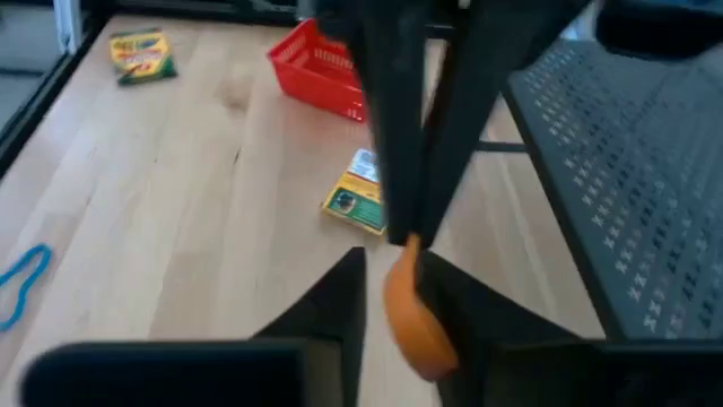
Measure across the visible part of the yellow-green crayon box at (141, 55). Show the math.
True size: about 7.4 cm
Edges: (112, 61), (169, 50)
Size in the image = sqrt((169 - 112)^2 + (61 - 50)^2) = 58 px
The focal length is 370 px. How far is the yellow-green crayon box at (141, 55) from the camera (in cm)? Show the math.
Depth = focal length * true size / size in the image = 370 * 7.4 / 58 = 47.2 cm
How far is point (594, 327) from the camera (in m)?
0.350
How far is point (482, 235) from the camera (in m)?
0.399
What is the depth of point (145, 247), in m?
0.349
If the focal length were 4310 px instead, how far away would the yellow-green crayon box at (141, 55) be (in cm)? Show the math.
Depth = focal length * true size / size in the image = 4310 * 7.4 / 58 = 549.9 cm
